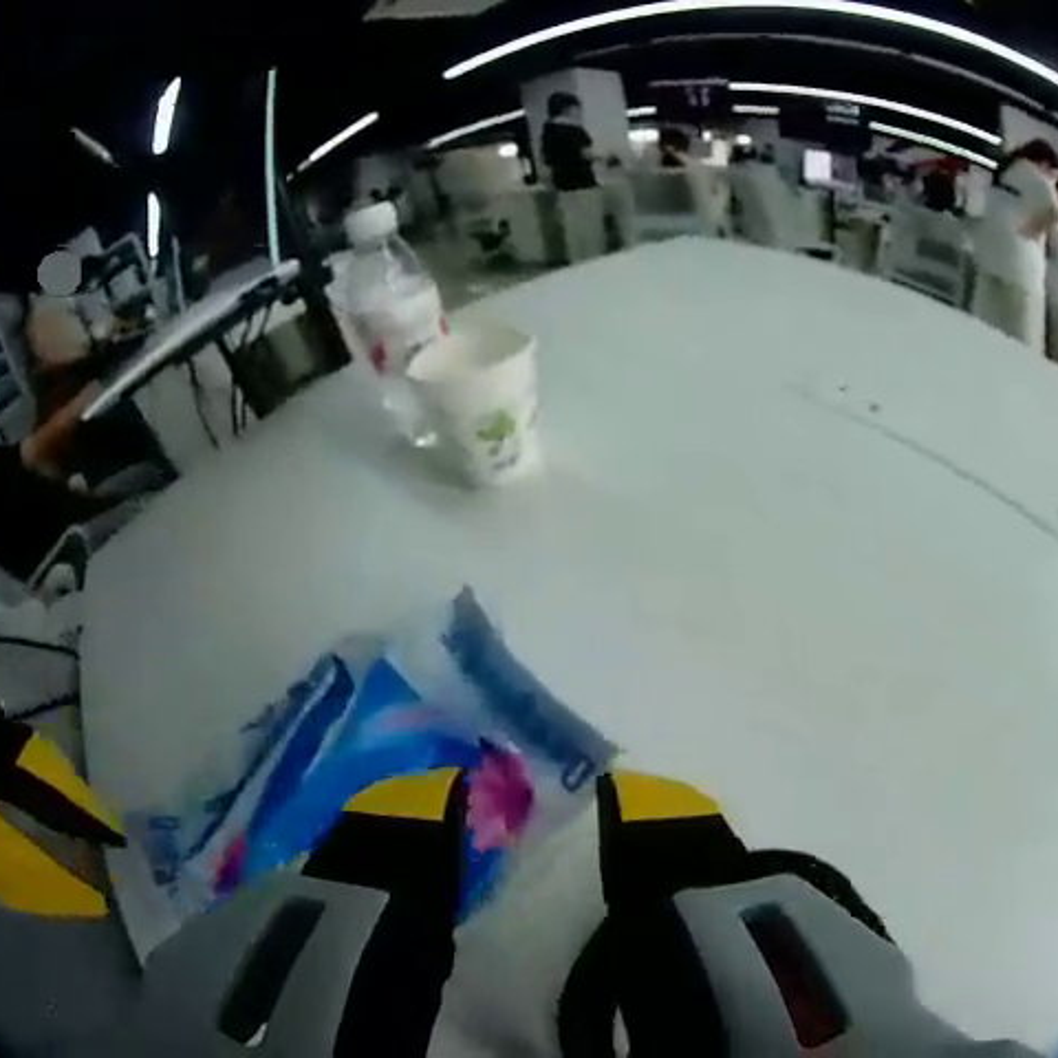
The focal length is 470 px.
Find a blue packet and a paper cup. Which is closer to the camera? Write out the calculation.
Blue packet: at (274, 810), depth: about 13.0 cm
Paper cup: at (477, 375), depth: about 22.1 cm
Compare the depths: 13.0 < 22.1
Closer: blue packet
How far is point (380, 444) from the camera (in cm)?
34.7
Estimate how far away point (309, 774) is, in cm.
13.7
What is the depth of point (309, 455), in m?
0.36
